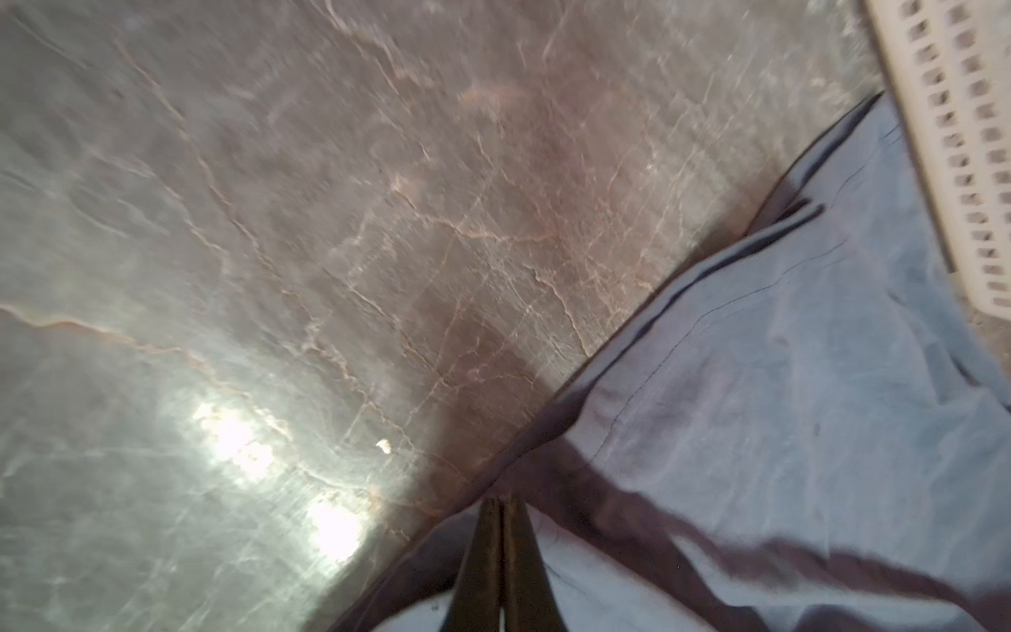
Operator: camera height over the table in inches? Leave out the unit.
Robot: 5.3
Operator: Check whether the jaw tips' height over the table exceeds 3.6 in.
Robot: no
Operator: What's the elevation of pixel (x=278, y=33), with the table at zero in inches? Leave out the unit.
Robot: 0.0
